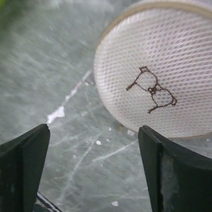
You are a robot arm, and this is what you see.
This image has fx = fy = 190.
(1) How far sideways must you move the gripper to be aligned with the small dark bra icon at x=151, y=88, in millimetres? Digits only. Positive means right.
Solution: 60
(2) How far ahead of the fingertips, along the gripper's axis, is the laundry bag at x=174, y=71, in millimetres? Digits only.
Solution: 65
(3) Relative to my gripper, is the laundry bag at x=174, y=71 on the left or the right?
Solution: right
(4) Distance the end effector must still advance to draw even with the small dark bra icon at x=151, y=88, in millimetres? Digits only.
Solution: 66
